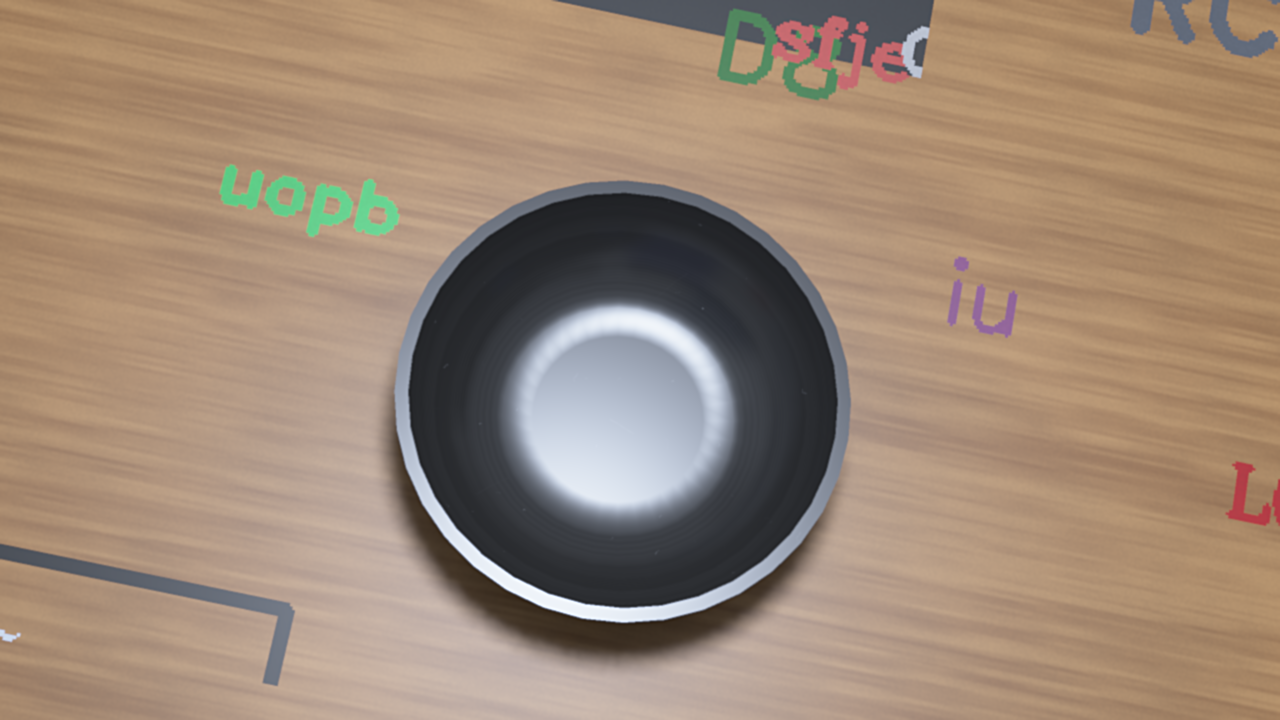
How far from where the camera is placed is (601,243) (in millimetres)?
654

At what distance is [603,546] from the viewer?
0.641m

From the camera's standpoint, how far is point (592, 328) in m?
0.656

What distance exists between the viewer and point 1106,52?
0.691 m

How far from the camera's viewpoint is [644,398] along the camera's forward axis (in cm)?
65.3

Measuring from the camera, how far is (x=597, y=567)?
2.087 ft

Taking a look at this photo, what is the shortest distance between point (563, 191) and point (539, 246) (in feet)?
0.050

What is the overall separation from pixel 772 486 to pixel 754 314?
0.136 feet

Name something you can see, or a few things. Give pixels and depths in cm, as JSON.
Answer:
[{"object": "bowl", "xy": [622, 401], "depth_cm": 65.2}]

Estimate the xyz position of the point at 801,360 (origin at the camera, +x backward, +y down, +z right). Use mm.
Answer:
(-647, 0, 38)

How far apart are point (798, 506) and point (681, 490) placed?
0.030 metres

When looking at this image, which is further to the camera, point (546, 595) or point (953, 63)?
point (953, 63)

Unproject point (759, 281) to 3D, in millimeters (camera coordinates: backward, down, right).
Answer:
(-650, -18, 28)

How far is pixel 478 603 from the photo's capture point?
2.100 ft

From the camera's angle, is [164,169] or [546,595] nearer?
[546,595]

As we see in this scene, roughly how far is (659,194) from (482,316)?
50 mm

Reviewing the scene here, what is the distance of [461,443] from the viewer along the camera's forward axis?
0.641m
